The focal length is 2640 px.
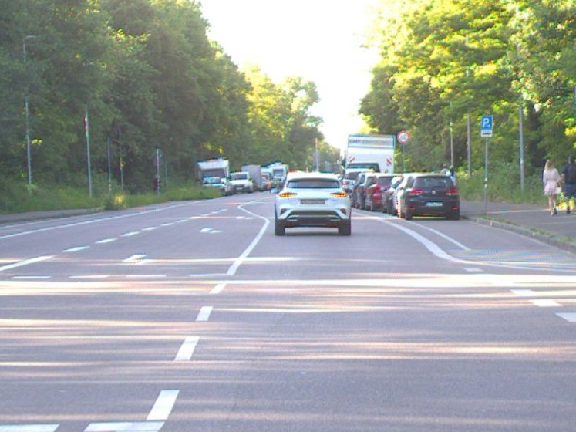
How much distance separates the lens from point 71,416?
52.1 ft

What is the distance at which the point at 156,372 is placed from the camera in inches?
758

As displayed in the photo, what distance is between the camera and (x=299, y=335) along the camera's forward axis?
2299 centimetres

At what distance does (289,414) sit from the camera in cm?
1583

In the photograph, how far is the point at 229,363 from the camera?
1990 cm

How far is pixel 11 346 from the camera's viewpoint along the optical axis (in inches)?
886

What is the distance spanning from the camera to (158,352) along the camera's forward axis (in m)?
21.1

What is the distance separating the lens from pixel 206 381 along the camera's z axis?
60.2 ft

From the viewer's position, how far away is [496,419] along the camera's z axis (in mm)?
15466
